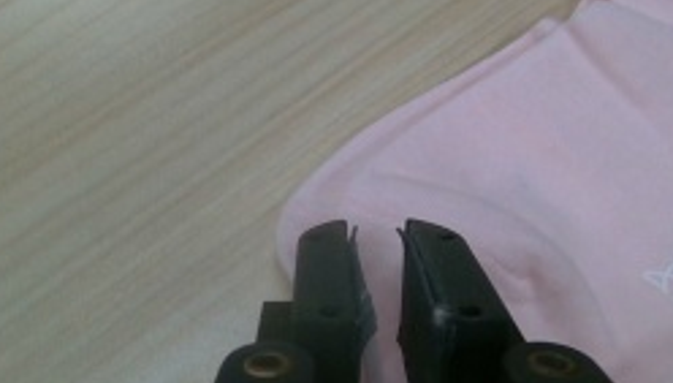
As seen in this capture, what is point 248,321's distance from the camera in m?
0.125

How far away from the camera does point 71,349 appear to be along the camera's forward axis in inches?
4.73

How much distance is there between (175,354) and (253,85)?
70mm

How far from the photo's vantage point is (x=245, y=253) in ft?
0.433

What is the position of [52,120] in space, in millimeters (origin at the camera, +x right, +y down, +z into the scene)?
(-70, -17, 144)

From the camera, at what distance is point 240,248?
13.3 cm

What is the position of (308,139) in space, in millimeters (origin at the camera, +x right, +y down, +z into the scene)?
(-7, -12, 146)

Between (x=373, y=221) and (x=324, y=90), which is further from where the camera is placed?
(x=324, y=90)

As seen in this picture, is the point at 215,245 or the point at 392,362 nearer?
the point at 392,362

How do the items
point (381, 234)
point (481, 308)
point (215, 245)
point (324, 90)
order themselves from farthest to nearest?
point (324, 90), point (215, 245), point (381, 234), point (481, 308)

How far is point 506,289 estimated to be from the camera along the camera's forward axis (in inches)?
4.13

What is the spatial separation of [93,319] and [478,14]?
0.126 m

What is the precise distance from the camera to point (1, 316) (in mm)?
122

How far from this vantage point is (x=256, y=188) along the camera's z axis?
0.139 m

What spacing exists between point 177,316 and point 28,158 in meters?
0.054

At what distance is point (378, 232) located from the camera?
0.363ft

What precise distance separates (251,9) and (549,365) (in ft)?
0.412

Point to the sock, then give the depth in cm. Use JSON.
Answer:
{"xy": [628, 153], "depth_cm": 12.7}
